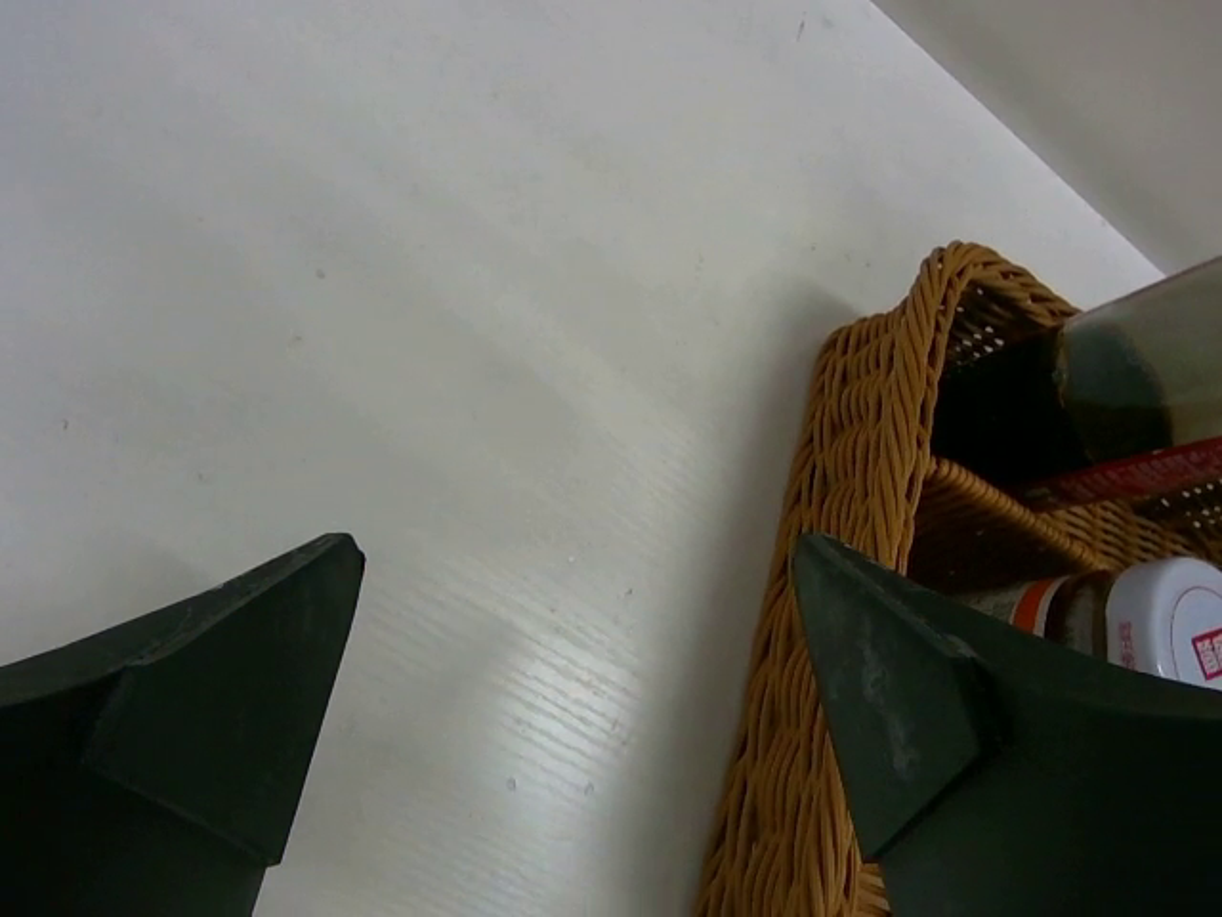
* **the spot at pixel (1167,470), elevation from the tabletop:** 97 millimeters
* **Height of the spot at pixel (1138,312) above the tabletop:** 105 millimeters
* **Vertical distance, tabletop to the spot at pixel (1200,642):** 102 millimeters
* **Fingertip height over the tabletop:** 81 millimeters
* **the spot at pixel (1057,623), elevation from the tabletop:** 78 millimeters
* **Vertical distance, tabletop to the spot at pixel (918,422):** 58 millimeters
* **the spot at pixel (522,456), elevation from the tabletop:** 0 millimeters
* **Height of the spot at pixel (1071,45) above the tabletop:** 34 millimeters
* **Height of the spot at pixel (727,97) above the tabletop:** 0 millimeters
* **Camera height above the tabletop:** 217 millimeters
